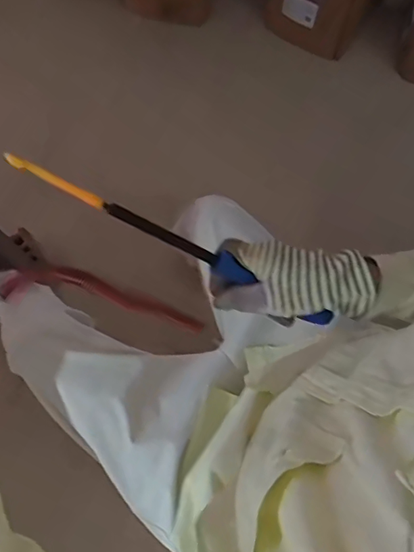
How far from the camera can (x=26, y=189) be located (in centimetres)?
128.6

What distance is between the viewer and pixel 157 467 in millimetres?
537

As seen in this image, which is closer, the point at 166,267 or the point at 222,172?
the point at 222,172

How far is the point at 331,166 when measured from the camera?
1112 mm

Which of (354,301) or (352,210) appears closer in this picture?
(354,301)

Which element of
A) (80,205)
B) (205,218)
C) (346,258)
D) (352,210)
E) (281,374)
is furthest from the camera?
(80,205)

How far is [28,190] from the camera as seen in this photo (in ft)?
4.224

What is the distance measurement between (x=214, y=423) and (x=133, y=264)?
81.8 cm

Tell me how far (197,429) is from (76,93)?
2.993ft

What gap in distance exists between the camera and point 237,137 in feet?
3.746

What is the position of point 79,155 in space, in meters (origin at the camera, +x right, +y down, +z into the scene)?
(-0.328, -0.311, 1.247)

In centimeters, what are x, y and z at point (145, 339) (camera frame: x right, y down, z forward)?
(-15.2, 15.5, 118.5)

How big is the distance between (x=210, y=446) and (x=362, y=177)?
78.9cm

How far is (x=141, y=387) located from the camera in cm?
59.5

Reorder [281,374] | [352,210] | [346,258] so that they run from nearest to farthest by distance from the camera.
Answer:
[346,258] < [281,374] < [352,210]

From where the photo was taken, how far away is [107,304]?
1174 millimetres

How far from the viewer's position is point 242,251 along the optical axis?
1.354 ft

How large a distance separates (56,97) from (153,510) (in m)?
0.985

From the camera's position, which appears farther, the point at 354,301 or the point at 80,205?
the point at 80,205

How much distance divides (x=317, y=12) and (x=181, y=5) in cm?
36.8

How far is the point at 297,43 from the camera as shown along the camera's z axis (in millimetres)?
1350

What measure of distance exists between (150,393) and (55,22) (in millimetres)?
1074

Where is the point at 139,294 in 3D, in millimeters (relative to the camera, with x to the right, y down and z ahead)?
(-169, 46, 1198)
